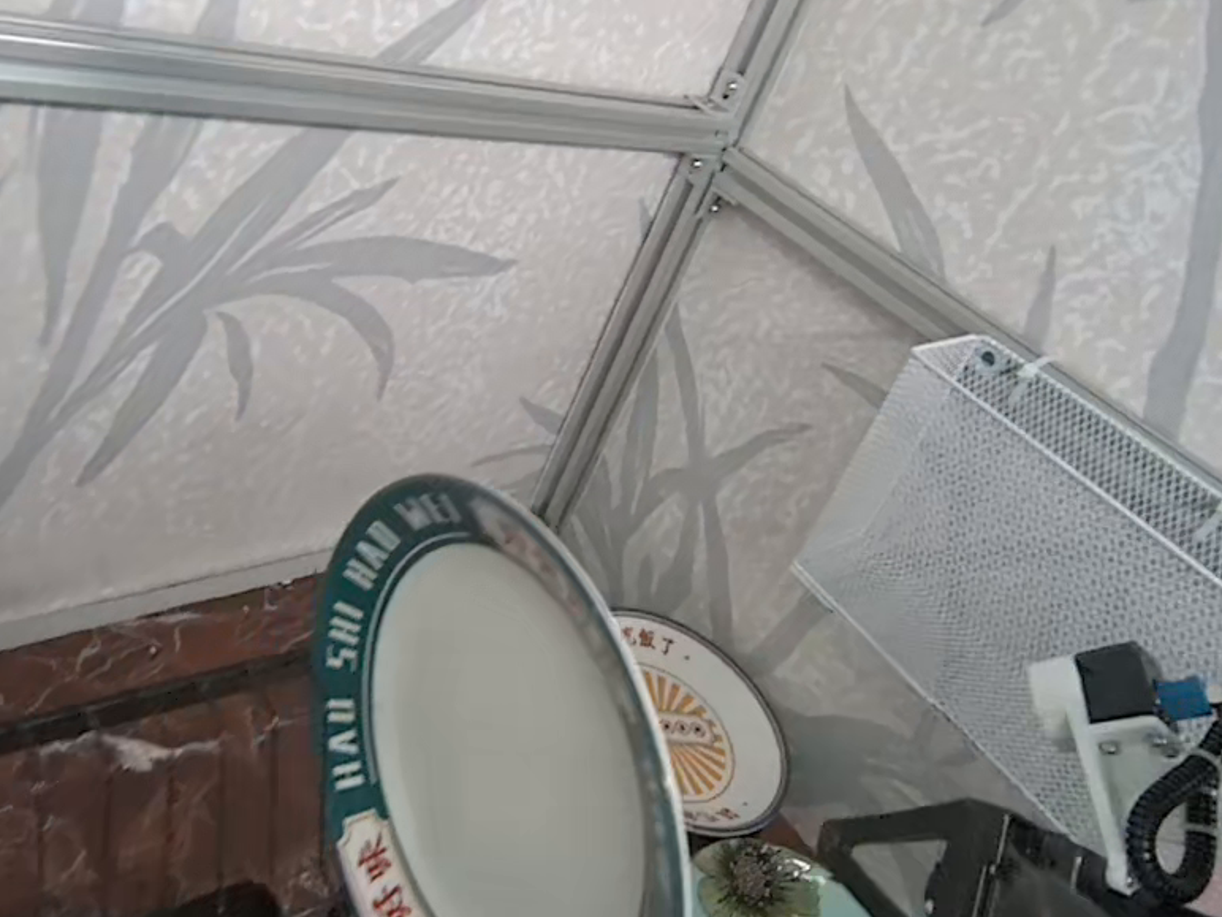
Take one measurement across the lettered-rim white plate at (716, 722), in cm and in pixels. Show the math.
Actual size ≈ 16.8 cm
Opposite edges: (681, 626), (751, 831)
Apparent size = √((751 − 681)² + (831 − 626)²) = 217 px
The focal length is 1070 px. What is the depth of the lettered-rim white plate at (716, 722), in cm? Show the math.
Distance from the camera = focal length × actual size ÷ apparent size = 1070 × 16.8 ÷ 217 = 82.8 cm
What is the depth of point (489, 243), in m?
0.83
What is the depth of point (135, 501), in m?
0.76
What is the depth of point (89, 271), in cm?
63.6
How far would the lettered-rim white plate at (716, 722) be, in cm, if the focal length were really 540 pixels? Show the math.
Distance from the camera = focal length × actual size ÷ apparent size = 540 × 16.8 ÷ 217 = 41.8 cm
